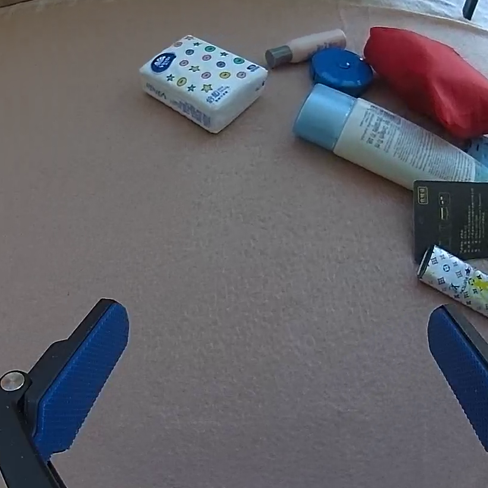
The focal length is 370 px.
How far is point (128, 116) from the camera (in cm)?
23.7
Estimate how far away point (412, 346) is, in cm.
17.2
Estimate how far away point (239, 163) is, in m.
0.224
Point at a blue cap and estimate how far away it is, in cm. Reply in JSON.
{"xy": [324, 113], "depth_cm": 21.7}
